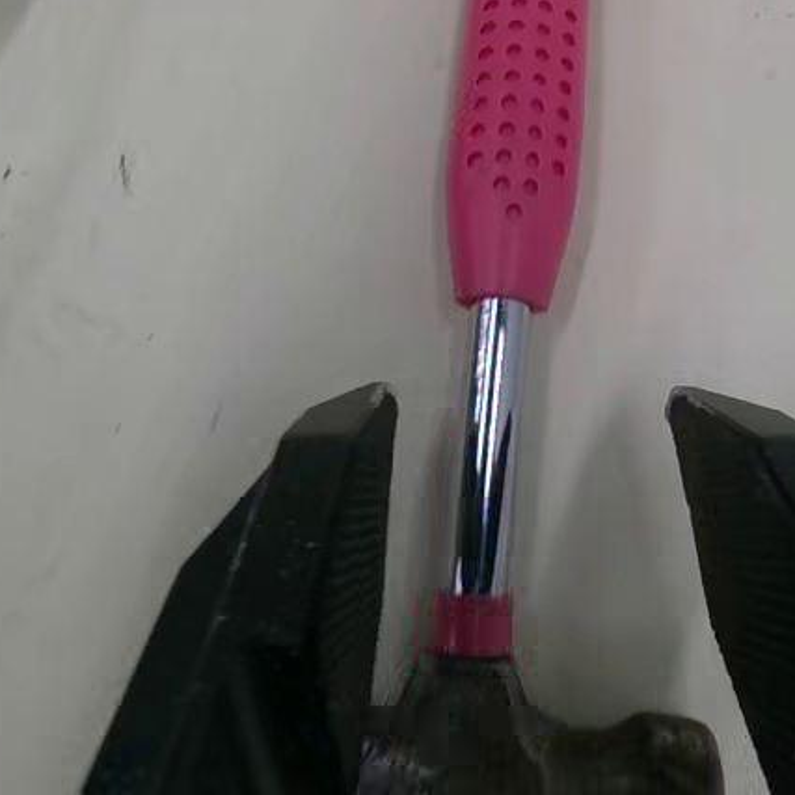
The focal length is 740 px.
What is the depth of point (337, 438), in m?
0.077
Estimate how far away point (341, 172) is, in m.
0.125
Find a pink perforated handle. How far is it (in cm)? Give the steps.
Position in the image: (518, 125)
Opposite edges: (461, 98), (583, 107)
Apparent size = sqrt((583 - 461)^2 + (107 - 98)^2) = 122 px
Physical size ≈ 2.1 cm
Depth = focal length * physical size / apparent size = 740 * 2.1 / 122 = 12.7 cm
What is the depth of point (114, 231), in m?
0.123
